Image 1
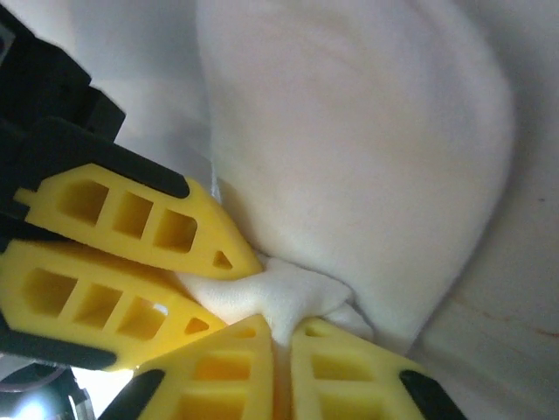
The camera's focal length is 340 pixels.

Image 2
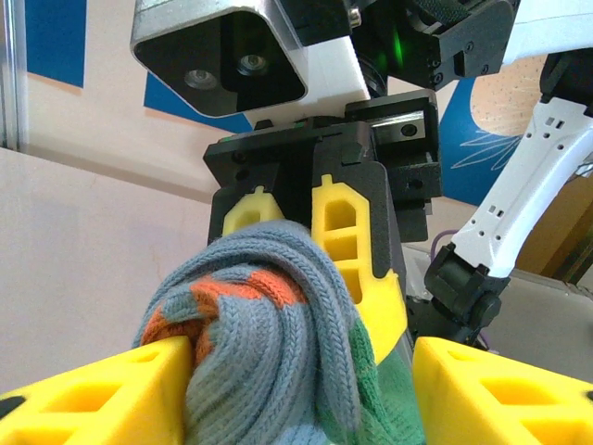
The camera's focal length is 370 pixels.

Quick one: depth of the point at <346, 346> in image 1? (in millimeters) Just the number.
72
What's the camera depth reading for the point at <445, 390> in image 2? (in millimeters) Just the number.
74
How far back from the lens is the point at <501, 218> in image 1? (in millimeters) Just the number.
67
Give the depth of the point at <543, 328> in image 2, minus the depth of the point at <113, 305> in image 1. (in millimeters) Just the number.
553
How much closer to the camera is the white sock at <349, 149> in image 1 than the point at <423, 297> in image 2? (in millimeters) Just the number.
529
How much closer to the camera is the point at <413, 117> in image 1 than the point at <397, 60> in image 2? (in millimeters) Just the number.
138
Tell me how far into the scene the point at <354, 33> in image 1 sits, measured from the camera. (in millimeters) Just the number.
80
